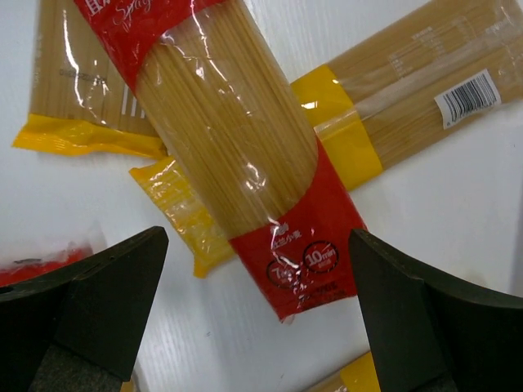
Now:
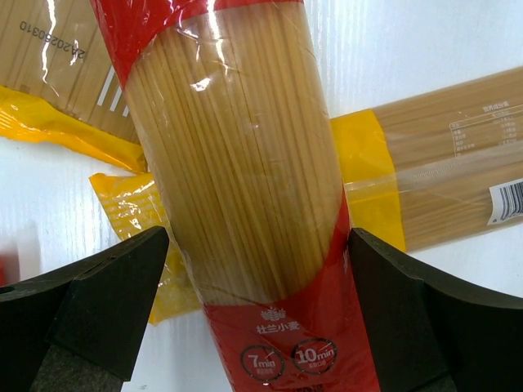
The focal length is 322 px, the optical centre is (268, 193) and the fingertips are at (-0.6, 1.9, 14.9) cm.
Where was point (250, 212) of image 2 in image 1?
[242, 156]
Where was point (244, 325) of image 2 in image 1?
[262, 245]
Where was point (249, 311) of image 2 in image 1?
[262, 232]
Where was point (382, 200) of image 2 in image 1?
[350, 130]
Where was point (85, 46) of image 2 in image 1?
[104, 74]
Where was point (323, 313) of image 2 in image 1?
[319, 218]
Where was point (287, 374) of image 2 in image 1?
[304, 277]
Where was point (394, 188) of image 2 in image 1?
[357, 117]
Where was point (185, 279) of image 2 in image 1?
[215, 229]
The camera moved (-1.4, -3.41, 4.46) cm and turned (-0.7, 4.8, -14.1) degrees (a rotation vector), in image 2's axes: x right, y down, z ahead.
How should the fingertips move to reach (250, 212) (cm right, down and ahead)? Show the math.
In image 1: (242, 156)
Lens distortion: small
Without the rotation = (242, 156) rotated by (0.7, -4.8, 14.1) degrees = (225, 143)
Shift in y = 143 - 212 = -69 px
Pixels from centre = 143 - 193 = -50 px
Depth = (focal length * move down - pixels from centre * move ahead) / shift = (322 * (-3.41) - (-50) * 4.46) / (-69) = (-1098.02 - (-223)) / (-69) = -875.02 / (-69) = 12.7 cm
Right of the camera = (x - centre x) * depth / focal length = (250 - 268) * 12.7 / 322 = -0.7 cm
Down from the camera = (y - centre y) * depth / focal length = (212 - 193) * 12.7 / 322 = 0.7 cm
Offset = (right, down, depth) - fingertips = (-0.7, 0.7, 12.7) - (-0.6, 1.9, 14.9) = (-0.1, -1.2, -2.2) cm
Would the fingertips close on that exact spot? no
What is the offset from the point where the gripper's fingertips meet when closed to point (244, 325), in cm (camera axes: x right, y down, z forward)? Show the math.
In image 1: (262, 245)
Lens distortion: small
Without the rotation = (262, 245) rotated by (0.7, -4.8, 14.1) degrees = (223, 235)
Shift in y = 235 - 325 = -90 px
Pixels from centre = 235 - 193 = 42 px
Depth = (focal length * move down - pixels from centre * move ahead) / shift = (322 * (-3.41) - 42 * 4.46) / (-90) = (-1098.02 - 187.32) / (-90) = -1285.34 / (-90) = 14.3 cm
Right of the camera = (x - centre x) * depth / focal length = (244 - 268) * 14.3 / 322 = -1.1 cm
Down from the camera = (y - centre y) * depth / focal length = (325 - 193) * 14.3 / 322 = 5.9 cm
Offset = (right, down, depth) - fingertips = (-1.1, 5.9, 14.3) - (-0.6, 1.9, 14.9) = (-0.5, 4.0, -0.6) cm
Would the fingertips close on that exact spot? no
